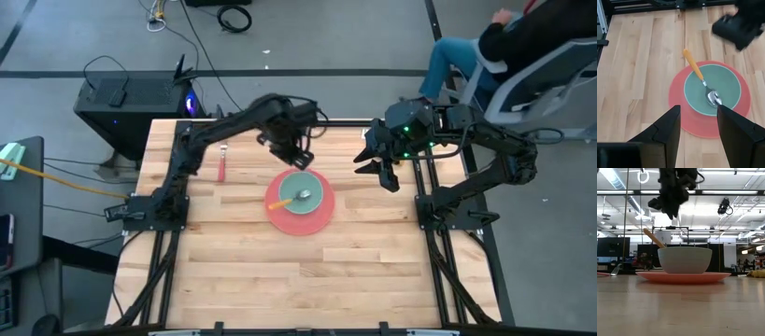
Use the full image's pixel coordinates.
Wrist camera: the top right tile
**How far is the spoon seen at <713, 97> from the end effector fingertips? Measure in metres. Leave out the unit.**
0.339

